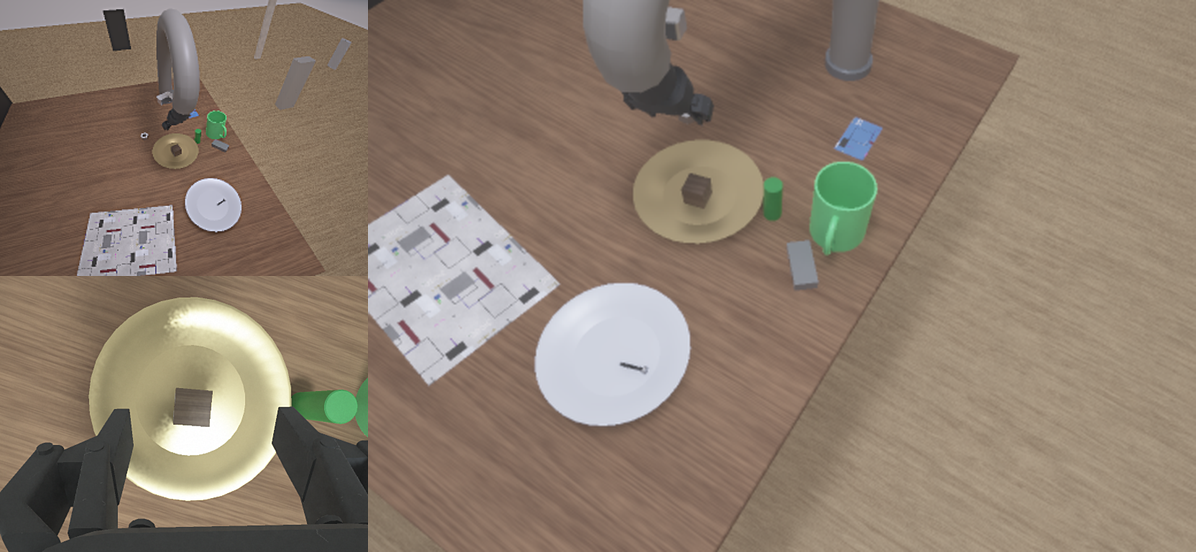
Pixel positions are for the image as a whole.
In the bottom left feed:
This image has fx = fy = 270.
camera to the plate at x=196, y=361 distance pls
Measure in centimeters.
about 29.2 cm
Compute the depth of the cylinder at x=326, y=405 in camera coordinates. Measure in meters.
about 0.230 m
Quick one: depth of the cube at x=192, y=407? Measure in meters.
about 0.260 m
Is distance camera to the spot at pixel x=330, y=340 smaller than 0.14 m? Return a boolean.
false
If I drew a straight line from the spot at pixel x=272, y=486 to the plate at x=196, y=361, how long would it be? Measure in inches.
about 6.4 in
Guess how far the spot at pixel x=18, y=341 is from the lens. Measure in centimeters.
about 28.7 cm
